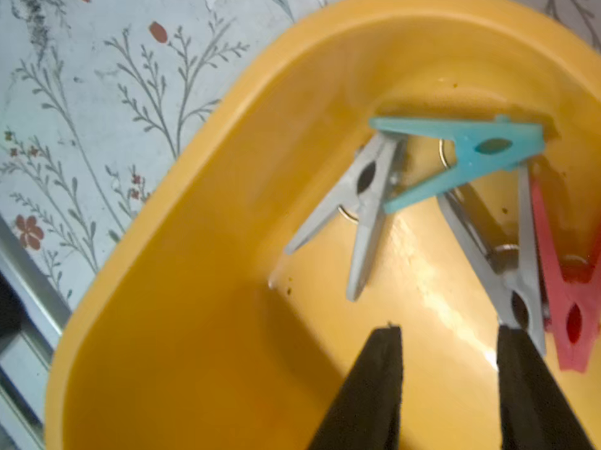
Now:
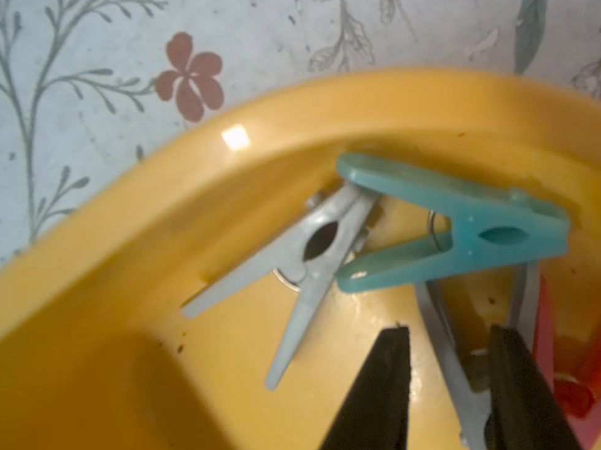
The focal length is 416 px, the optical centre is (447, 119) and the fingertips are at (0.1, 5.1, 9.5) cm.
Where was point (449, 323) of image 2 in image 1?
[474, 230]
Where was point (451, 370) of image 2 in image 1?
[478, 266]
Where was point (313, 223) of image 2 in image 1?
[358, 165]
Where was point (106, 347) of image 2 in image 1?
[238, 293]
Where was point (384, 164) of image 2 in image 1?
[401, 115]
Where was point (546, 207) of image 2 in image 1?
[524, 121]
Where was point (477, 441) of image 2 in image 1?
[508, 321]
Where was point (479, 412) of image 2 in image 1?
[504, 291]
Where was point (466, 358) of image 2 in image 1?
[491, 253]
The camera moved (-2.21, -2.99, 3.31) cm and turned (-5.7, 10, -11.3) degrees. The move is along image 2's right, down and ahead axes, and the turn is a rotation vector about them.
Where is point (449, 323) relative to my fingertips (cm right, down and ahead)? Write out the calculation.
In image 1: (474, 230)
Lens distortion: small
Without the rotation = (474, 230) rotated by (5.7, -10, 11.3) degrees = (384, 184)
Shift in y = 184 - 323 = -139 px
Pixels from centre = 184 - 119 = 65 px
Depth = (focal length * move down - pixels from centre * move ahead) / shift = (416 * (-2.99) - 65 * 3.31) / (-139) = (-1243.84 - 215.15) / (-139) = -1458.99 / (-139) = 10.5 cm
Right of the camera ~ 0.0 cm
Down from the camera ~ 4.8 cm
From the fingertips = (right, down, depth) - fingertips = (0.0, 4.8, 10.5) - (0.1, 5.1, 9.5) = (-0.1, -0.3, 1.0) cm
Between the fingers? maybe
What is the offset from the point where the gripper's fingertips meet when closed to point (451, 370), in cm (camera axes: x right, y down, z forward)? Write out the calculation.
In image 1: (478, 266)
Lens distortion: small
Without the rotation = (478, 266) rotated by (5.7, -10, 11.3) degrees = (381, 218)
Shift in y = 218 - 370 = -152 px
Pixels from centre = 218 - 119 = 99 px
Depth = (focal length * move down - pixels from centre * move ahead) / shift = (416 * (-2.99) - 99 * 3.31) / (-152) = (-1243.84 - 327.69) / (-152) = -1571.53 / (-152) = 10.3 cm
Right of the camera ~ 0.1 cm
Down from the camera ~ 5.8 cm
From the fingertips = (right, down, depth) - fingertips = (0.1, 5.8, 10.3) - (0.1, 5.1, 9.5) = (0.0, 0.7, 0.8) cm
Between the fingers? maybe
